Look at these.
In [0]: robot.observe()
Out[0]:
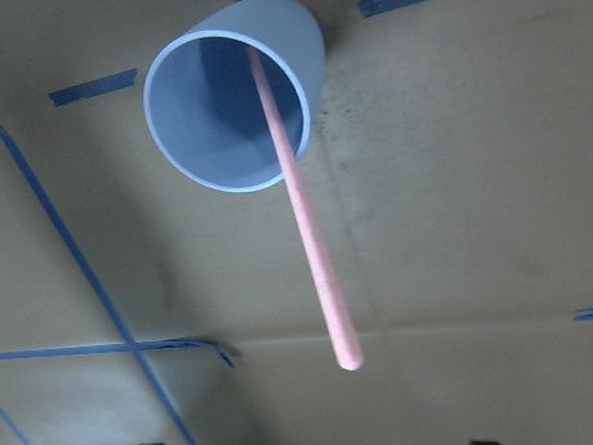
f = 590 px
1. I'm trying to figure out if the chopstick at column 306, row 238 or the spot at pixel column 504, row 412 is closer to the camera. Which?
chopstick at column 306, row 238
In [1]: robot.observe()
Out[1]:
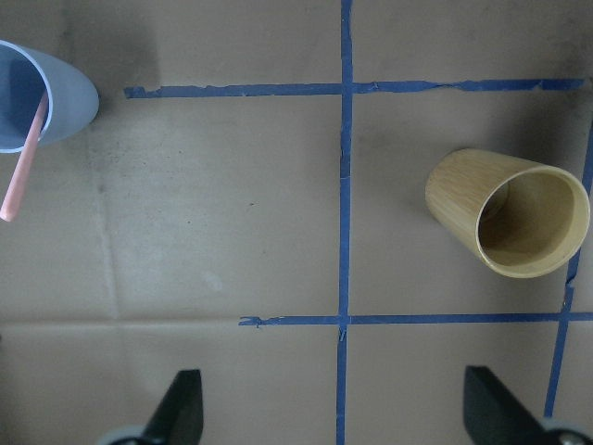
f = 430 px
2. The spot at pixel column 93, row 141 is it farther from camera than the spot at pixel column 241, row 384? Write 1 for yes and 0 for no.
0
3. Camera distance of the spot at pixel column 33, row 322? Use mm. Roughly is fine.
465
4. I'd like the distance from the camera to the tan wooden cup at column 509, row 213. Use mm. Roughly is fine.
407
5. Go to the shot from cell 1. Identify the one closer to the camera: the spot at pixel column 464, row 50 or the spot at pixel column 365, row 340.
spot at pixel column 464, row 50
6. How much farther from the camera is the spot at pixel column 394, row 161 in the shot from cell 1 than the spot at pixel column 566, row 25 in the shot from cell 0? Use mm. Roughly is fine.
97
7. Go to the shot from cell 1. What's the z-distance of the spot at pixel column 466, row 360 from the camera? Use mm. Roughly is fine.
471
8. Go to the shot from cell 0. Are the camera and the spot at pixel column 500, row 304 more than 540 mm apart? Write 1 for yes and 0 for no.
0
